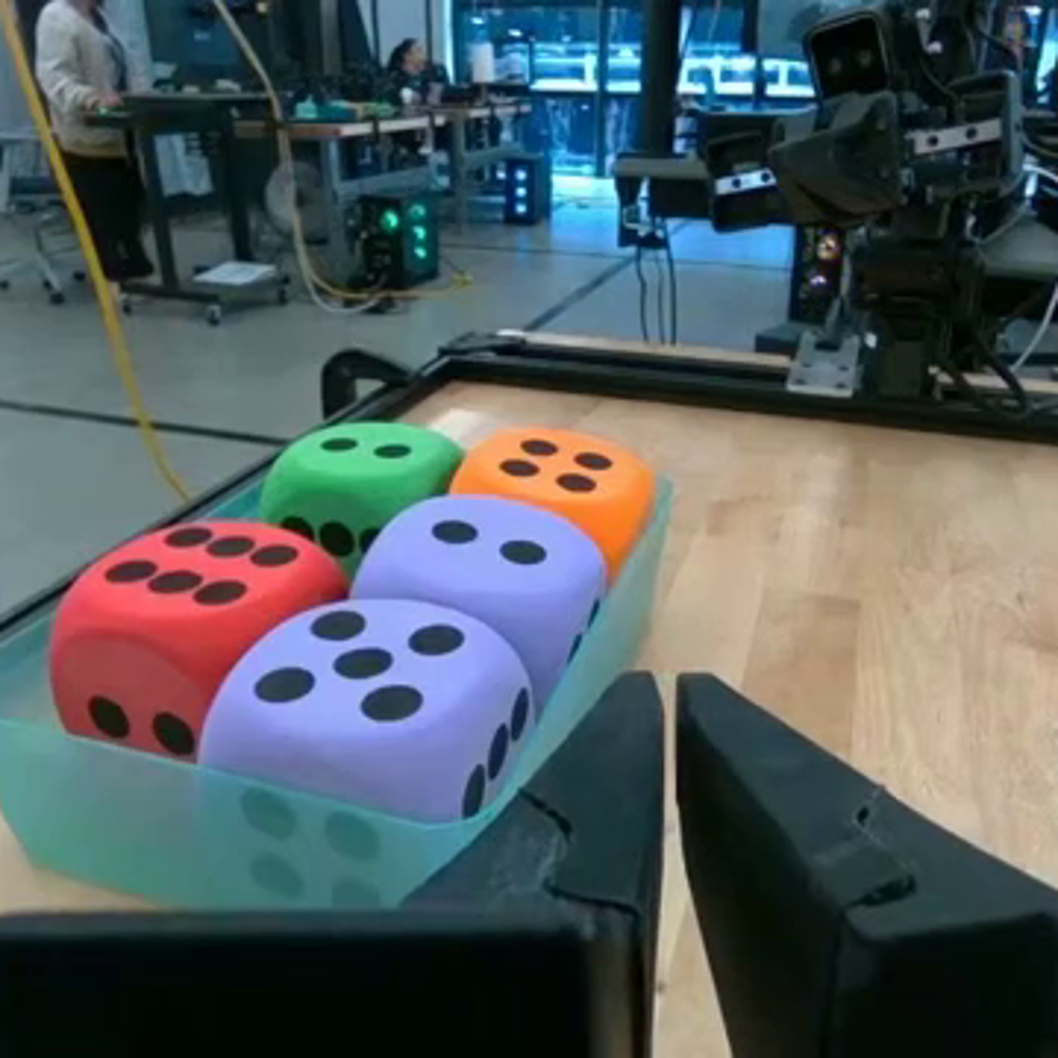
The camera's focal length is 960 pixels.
Measured horizontally, which is nearer the left border of the photo: the orange die at 562,471 or the green die at 354,471? Return JSON.

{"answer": "the green die"}

Suppose a calibration error shifted a marker from the orange die at 562,471 to the dice at 374,706. In which direction is the shift, right or left? Return JSON.

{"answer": "left"}

By the rule that equal-sized things look smaller with distance, which of two equal-sized objects at these positions would seem smallest, the dice at 374,706 or the orange die at 562,471? Return JSON.

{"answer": "the orange die"}

Which side of centre would the green die at 354,471 appear on in a copy of this photo wrongly mirrored left-to-right twice, right or left? Return JSON.

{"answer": "left"}

